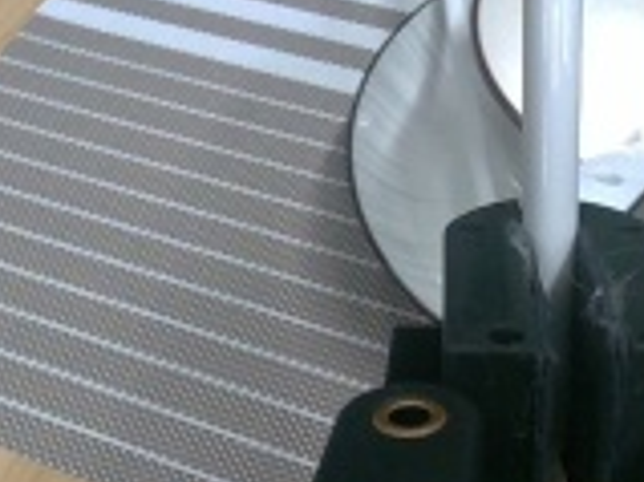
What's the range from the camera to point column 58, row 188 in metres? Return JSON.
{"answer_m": 0.307}
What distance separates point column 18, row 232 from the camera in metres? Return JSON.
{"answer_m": 0.299}
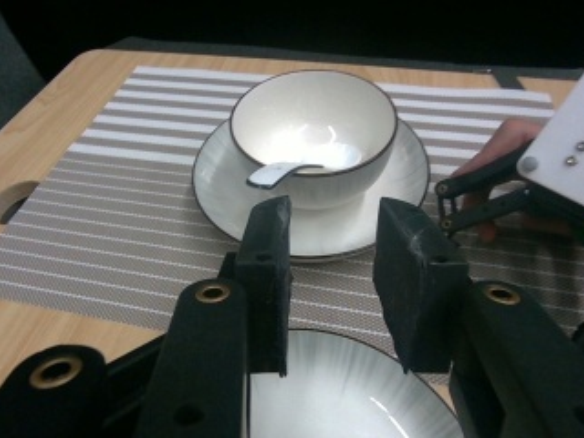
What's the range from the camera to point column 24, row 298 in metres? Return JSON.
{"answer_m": 0.285}
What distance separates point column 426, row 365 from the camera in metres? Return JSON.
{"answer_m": 0.083}
